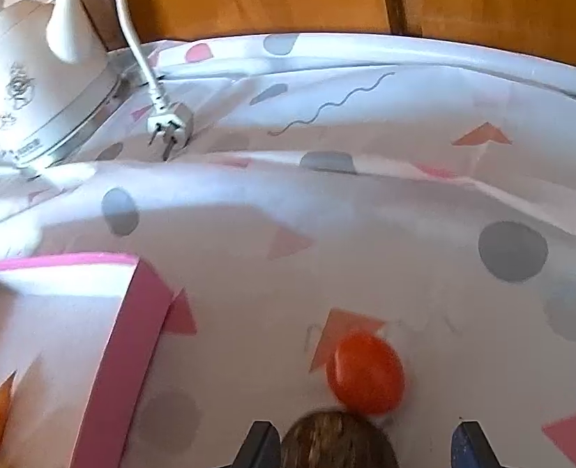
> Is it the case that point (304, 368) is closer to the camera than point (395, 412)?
No
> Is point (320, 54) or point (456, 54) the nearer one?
Point (456, 54)
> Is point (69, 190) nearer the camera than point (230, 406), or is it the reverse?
Point (230, 406)
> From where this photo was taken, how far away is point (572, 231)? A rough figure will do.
~15 centimetres
